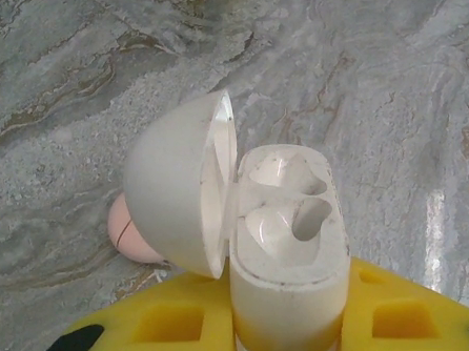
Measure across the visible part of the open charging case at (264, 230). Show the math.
Actual span ≈ 4.5 cm
Edge pixels: (160, 119), (341, 312)
Span in pixels = √((341 - 160)² + (312 - 119)²) = 265 px
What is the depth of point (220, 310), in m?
0.067
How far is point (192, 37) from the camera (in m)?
0.334
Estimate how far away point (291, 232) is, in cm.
7.5
